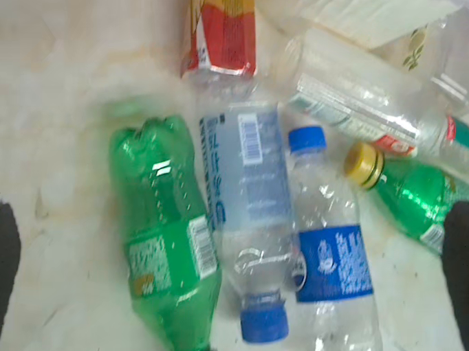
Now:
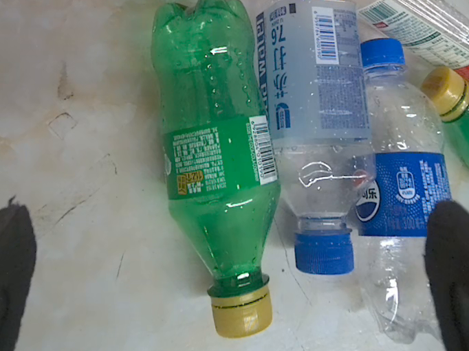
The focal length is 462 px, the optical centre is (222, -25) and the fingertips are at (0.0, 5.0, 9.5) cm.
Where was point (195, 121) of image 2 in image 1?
[146, 230]
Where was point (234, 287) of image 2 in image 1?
out of view
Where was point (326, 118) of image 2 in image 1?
[254, 211]
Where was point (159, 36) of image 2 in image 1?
[115, 156]
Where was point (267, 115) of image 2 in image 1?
[208, 212]
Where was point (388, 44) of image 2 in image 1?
[310, 131]
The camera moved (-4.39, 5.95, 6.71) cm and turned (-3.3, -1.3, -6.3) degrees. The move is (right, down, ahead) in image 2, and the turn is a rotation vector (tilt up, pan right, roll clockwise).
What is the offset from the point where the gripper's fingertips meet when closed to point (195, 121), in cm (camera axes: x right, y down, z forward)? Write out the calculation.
Same point in image 1: (146, 230)
Lens distortion: small, but non-square pixels can throw off triangulation
Depth ≈ 23.5 cm
Right of the camera ≈ -1.4 cm
Down from the camera ≈ 7.0 cm
From the fingertips = (right, down, depth) − fingertips = (-1.4, 7.0, 23.5) − (0.0, 5.0, 9.5) = (-1.4, 2.0, 14.0) cm
Between the fingers? no
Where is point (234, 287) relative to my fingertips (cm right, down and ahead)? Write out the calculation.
Same point in image 1: out of view, so can't triangulate
Depth ≈ 22.6 cm
Right of the camera ≈ 0.6 cm
Down from the camera ≈ 14.3 cm
From the fingertips = (right, down, depth) − fingertips = (0.6, 14.3, 22.6) − (0.0, 5.0, 9.5) = (0.6, 9.3, 13.1) cm
Between the fingers? no
